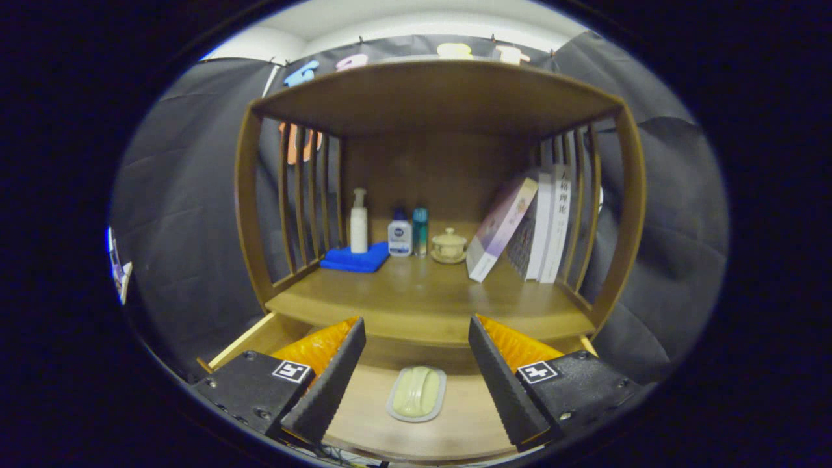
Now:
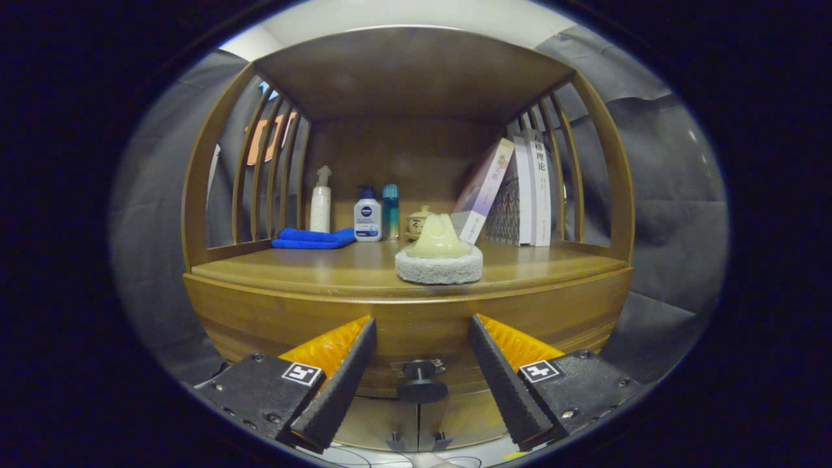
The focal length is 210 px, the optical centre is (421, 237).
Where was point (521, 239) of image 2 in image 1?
[528, 276]
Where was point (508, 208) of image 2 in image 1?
[524, 243]
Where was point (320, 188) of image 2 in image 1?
[357, 210]
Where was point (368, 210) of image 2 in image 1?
[400, 231]
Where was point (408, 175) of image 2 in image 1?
[438, 195]
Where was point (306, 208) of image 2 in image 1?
[346, 221]
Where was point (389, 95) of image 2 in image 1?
[414, 118]
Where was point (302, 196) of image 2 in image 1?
[342, 206]
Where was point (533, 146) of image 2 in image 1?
[559, 186]
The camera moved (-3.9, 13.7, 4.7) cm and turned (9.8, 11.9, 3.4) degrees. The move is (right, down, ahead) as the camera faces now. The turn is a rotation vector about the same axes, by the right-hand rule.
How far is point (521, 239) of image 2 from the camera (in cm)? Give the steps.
In image 1: (528, 276)
Lens distortion: too large to triangulate
Depth by eye ≈ 34.2 cm
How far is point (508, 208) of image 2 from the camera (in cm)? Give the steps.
In image 1: (524, 243)
Lens distortion: too large to triangulate
Depth by eye ≈ 37.7 cm
